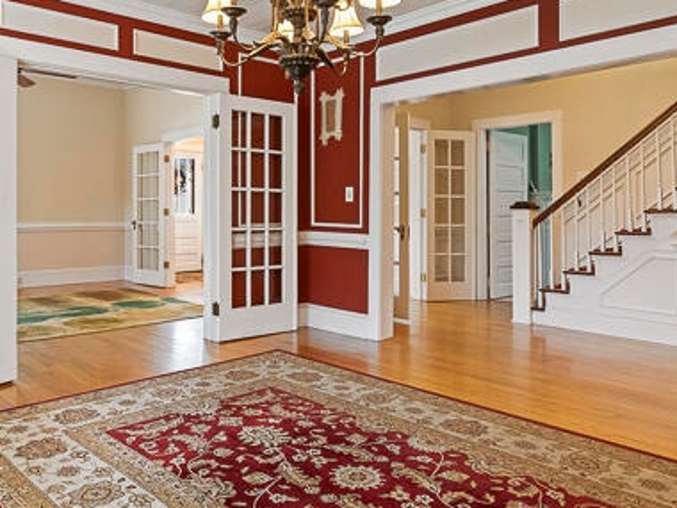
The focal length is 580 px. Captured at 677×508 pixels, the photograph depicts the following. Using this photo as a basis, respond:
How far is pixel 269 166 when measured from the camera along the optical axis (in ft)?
17.5

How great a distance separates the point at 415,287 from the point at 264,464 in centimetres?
521

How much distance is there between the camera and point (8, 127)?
3499mm

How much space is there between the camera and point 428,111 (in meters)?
7.59

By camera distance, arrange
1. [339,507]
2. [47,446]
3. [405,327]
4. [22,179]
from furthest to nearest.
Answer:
[22,179] > [405,327] > [47,446] > [339,507]

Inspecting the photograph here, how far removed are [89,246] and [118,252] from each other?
0.49m

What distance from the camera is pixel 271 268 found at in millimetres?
5386

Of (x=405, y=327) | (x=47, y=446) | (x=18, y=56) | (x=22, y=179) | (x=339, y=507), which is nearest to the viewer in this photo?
(x=339, y=507)

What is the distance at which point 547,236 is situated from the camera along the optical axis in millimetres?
7179

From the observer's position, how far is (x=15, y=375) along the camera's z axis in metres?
3.66

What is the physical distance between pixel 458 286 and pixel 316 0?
580 cm

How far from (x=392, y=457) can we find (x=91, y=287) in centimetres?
646

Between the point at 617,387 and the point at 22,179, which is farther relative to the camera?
the point at 22,179

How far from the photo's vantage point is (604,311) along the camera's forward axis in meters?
5.75

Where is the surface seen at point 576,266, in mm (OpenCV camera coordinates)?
(2413, 113, 6238)

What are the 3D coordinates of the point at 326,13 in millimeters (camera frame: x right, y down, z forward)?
(-53, -1026, 2432)

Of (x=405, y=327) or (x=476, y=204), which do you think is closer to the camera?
(x=405, y=327)

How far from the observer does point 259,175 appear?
17.2ft

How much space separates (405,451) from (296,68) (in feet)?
6.03

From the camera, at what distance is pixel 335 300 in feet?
18.2

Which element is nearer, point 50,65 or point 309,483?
point 309,483

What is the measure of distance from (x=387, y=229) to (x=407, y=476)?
9.44 feet

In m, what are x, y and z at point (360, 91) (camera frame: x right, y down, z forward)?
(0.19, -1.46, 5.18)
